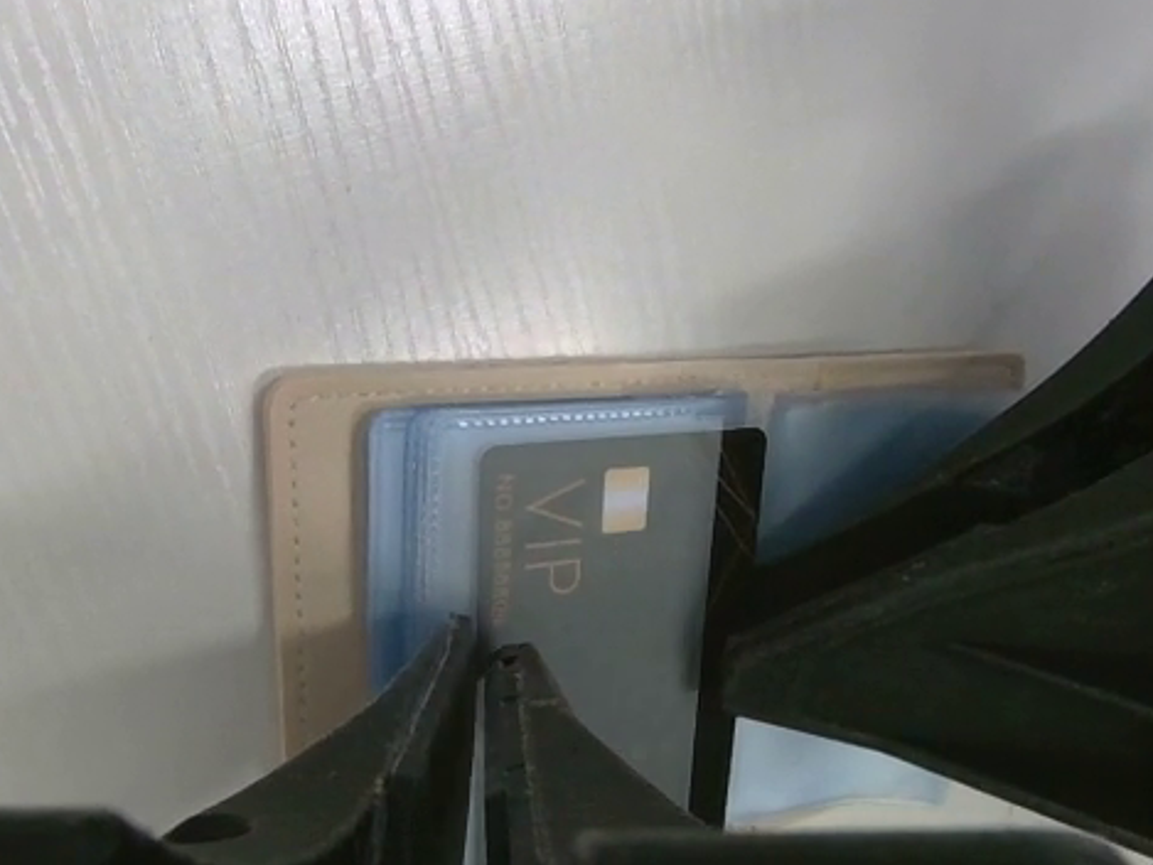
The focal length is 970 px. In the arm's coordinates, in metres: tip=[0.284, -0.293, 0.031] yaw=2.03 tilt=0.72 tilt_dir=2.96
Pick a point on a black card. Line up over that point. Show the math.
Black card: at (598, 529)
Going straight down, the gripper lands at: (474, 663)
Gap right in the image ≈ 0.025 m
Gap up in the image ≈ 0.017 m
Image right, in the arm's axes = (cos(yaw), sin(yaw)) = (cos(2.03), sin(2.03)) = (-0.443, 0.896)
Image up, in the arm's axes = (-sin(yaw), cos(yaw)) = (-0.896, -0.443)
Move = gap right × image right + gap up × image up = 0.025 × (-0.443, 0.896) + 0.017 × (-0.896, -0.443) = (-0.026, 0.015) m
Target = tip + move = (0.284, -0.293) + (-0.026, 0.015) = (0.258, -0.278) m
Length of the move = √((-0.026)² + 0.015²) = 0.030 m
Lined up before the move (within 0.02 m)? 0.030 ≥ 0.02, so no
